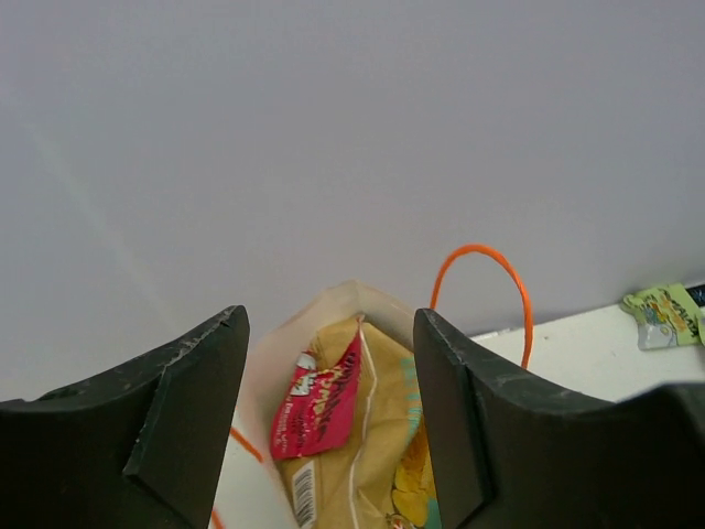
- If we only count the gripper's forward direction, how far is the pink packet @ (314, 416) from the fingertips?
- Roughly 2.6 cm.
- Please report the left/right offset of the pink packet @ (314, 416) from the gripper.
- Roughly 1.5 cm to the left.
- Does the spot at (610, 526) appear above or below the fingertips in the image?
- The spot at (610, 526) appears below the fingertips in the image.
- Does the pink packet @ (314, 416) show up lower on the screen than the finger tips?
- Yes.
